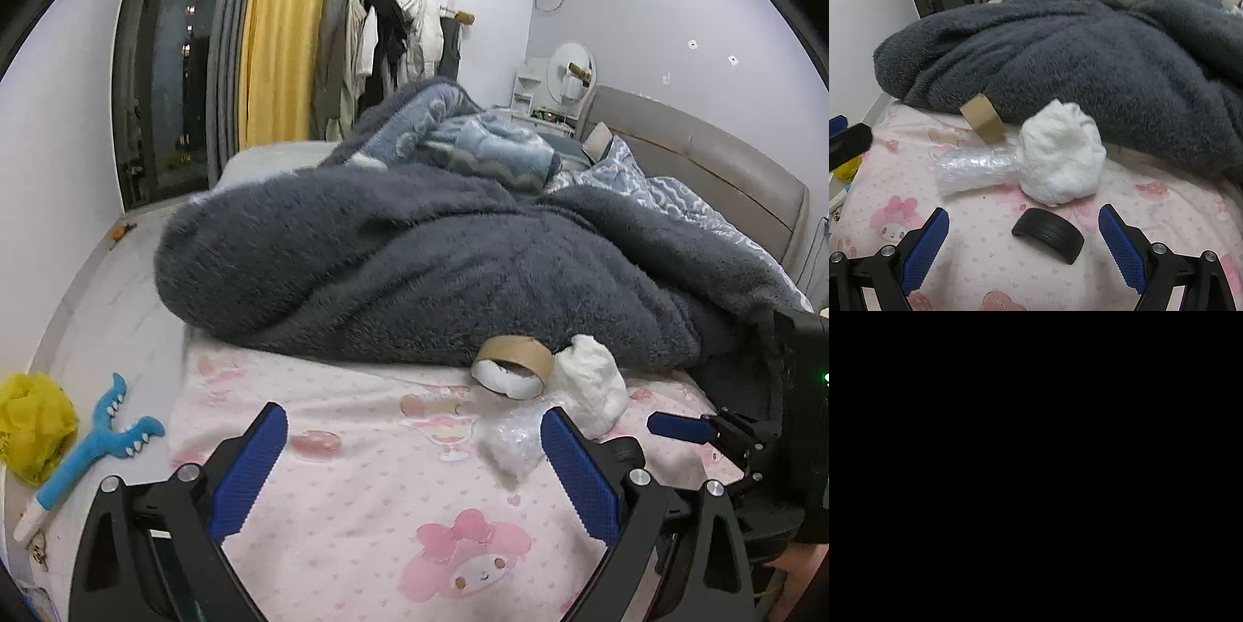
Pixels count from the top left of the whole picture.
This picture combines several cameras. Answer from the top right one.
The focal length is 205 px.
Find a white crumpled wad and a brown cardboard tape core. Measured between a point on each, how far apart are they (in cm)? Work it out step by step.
White crumpled wad: pixel (1060, 155), depth ≈ 13.9 cm
Brown cardboard tape core: pixel (984, 119), depth ≈ 14.9 cm
Gap in the image plane ≈ 6.1 cm
Depth gap = 14.9 - 13.9 = 1.0 cm
Straight-line distance = √(gap in the image plane² + depth gap²) = √(6.1² + 1.0²) = 6.2 cm
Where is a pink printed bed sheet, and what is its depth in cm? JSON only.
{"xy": [1057, 309], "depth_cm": 9.6}
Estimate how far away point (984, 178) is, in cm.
15.0
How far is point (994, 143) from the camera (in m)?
0.167
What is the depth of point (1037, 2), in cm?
29.6
